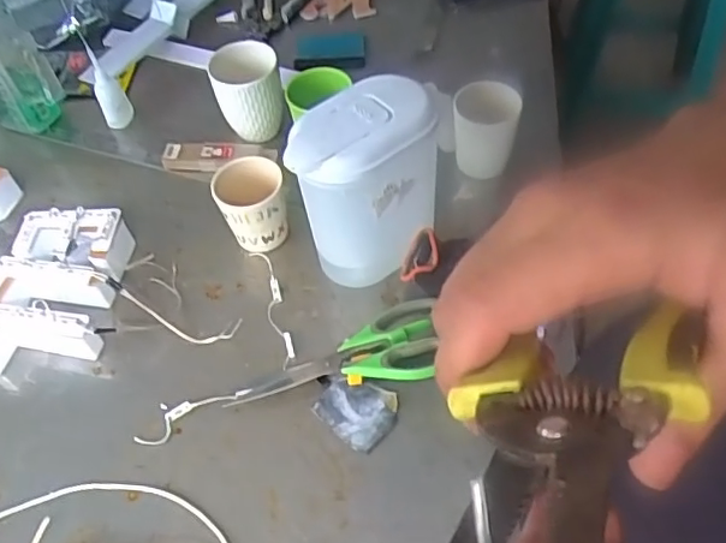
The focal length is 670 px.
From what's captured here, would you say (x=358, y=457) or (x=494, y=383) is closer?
(x=494, y=383)

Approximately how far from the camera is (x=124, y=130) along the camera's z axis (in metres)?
0.923

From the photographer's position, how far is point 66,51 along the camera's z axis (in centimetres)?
103.7

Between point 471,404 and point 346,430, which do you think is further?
point 346,430

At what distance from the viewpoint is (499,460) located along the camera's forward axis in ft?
0.505

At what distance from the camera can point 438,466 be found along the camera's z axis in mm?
576

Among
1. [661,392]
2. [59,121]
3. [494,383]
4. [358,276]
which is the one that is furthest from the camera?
[59,121]

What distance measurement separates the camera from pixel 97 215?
2.450 ft

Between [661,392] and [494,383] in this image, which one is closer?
[661,392]

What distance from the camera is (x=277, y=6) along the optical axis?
3.474 ft

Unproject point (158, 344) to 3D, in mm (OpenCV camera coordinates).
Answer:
(-211, 75, 692)

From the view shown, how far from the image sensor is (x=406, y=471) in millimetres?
578

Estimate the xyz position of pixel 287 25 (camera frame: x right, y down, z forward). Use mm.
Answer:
(-115, -378, 1031)

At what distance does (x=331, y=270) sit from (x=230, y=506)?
0.253m

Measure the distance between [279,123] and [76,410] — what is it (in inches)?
16.14

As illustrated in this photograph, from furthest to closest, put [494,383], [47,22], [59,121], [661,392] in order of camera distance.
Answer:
[47,22], [59,121], [494,383], [661,392]

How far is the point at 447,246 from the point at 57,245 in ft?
1.407

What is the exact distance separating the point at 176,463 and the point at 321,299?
218 millimetres

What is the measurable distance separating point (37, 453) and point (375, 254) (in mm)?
372

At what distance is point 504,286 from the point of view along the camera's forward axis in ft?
0.622

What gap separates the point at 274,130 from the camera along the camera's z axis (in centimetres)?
84.7

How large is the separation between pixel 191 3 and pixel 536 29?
0.549 metres

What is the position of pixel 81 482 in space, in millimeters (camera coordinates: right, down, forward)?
(-255, 191, 607)
